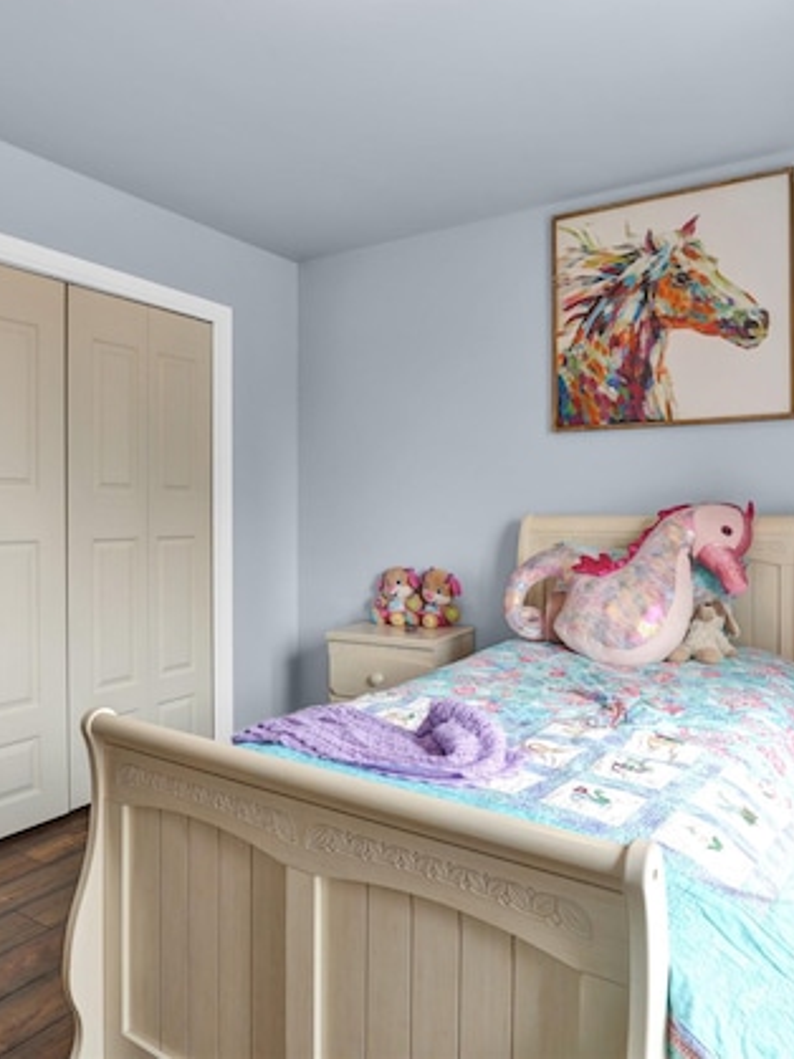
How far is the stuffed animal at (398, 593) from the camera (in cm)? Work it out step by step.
Edge pixels: (395, 566), (395, 627)
Actual span ≈ 25.8 cm
Span in pixels = 627 - 566 = 61 px
Focal length ≈ 800 px
Distance = focal length × actual span / span in pixels = 800 × 25.8 / 61 = 338.4 cm
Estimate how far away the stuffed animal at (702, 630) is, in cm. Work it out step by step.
Edge pixels: (671, 654), (734, 654)
Actual span ≈ 19.4 cm
Span in pixels = 734 - 671 = 63 px
Distance = focal length × actual span / span in pixels = 800 × 19.4 / 63 = 246.3 cm
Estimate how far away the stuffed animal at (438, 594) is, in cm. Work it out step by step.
Edge pixels: (441, 568), (441, 628)
Actual span ≈ 24.8 cm
Span in pixels = 628 - 568 = 60 px
Distance = focal length × actual span / span in pixels = 800 × 24.8 / 60 = 330.7 cm
